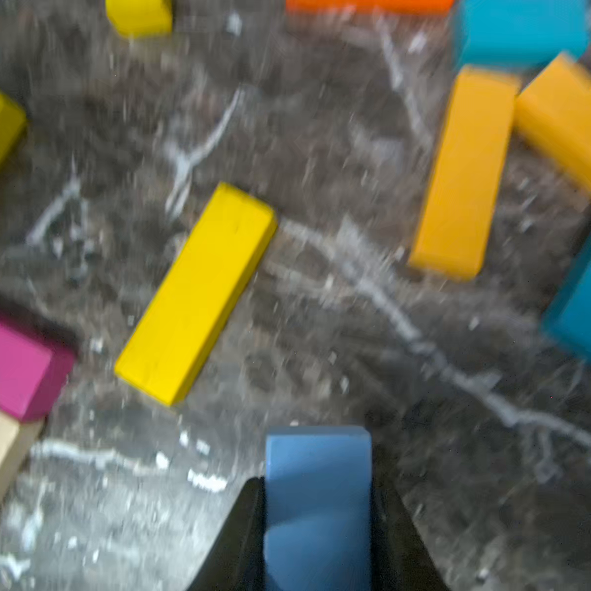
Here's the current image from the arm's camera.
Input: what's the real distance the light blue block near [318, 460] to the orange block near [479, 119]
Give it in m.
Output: 0.158m.
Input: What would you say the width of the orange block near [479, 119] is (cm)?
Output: 3.0cm.
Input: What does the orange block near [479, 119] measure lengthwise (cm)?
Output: 9.5cm.
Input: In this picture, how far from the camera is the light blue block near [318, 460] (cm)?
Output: 8.8cm.
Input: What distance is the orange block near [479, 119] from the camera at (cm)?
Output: 15.7cm.
